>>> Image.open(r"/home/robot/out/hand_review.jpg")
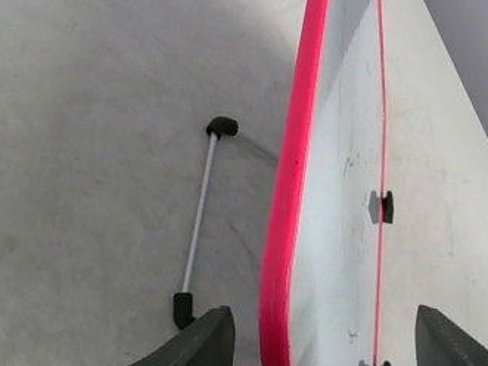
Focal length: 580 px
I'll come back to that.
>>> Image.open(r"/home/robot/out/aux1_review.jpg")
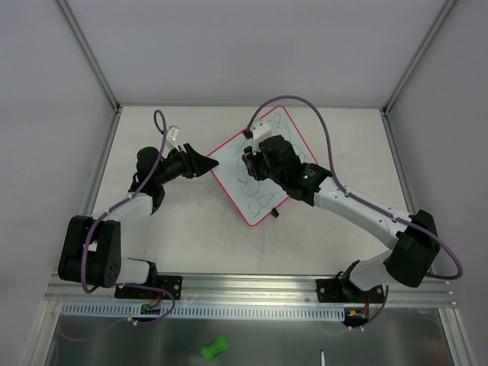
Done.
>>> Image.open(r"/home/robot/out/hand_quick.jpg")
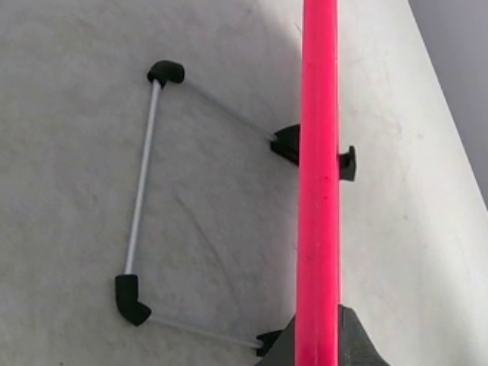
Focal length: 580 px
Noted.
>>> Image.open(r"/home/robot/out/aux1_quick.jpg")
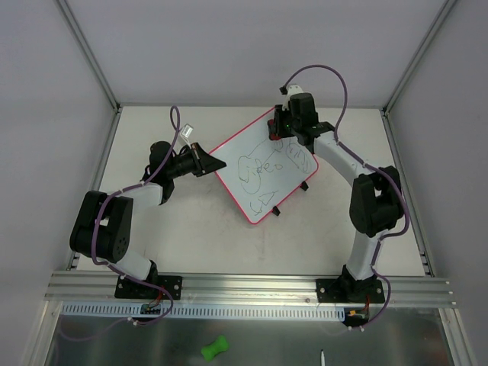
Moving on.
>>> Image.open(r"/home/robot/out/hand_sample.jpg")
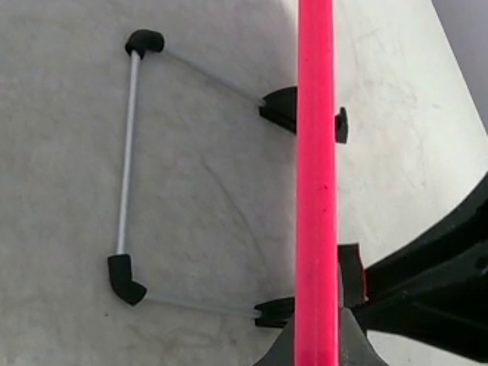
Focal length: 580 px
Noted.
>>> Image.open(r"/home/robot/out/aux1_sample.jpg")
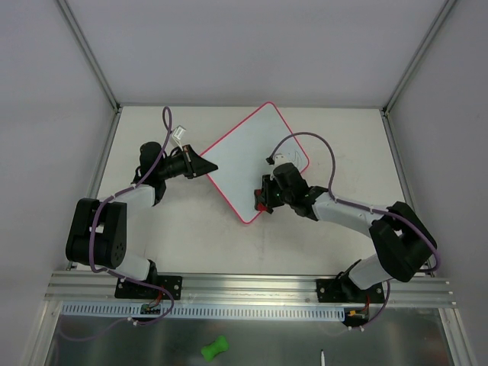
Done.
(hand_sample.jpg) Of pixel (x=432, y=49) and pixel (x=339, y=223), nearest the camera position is pixel (x=339, y=223).
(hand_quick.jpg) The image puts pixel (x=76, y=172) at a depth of 29 cm.
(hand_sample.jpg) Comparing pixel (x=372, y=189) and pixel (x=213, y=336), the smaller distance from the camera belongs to pixel (x=213, y=336).
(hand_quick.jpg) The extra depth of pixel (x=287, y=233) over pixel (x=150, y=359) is 11 cm.
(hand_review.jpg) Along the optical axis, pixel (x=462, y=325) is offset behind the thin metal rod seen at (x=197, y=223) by 16 cm.
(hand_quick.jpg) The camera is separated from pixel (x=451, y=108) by 79 cm.
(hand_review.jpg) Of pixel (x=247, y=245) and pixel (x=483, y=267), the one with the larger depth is pixel (x=483, y=267).
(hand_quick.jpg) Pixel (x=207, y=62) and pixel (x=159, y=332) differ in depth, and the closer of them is pixel (x=159, y=332).
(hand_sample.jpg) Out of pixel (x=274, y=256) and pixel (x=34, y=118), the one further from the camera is pixel (x=274, y=256).
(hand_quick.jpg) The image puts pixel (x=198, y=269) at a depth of 33 cm.
